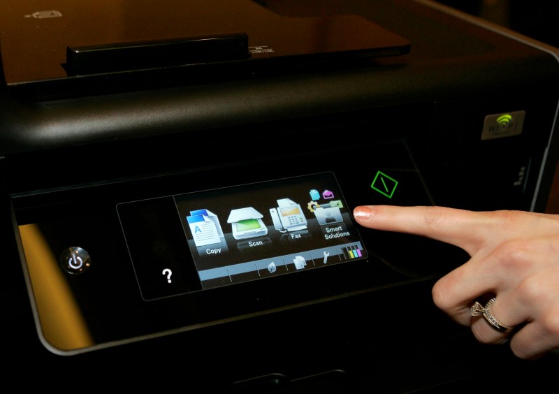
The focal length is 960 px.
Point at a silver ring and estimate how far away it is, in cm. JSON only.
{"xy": [488, 315], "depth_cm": 46.5}
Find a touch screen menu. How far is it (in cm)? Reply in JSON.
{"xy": [238, 233], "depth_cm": 44.6}
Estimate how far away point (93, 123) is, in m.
0.42
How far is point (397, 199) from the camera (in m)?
0.48
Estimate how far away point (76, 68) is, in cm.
42.0
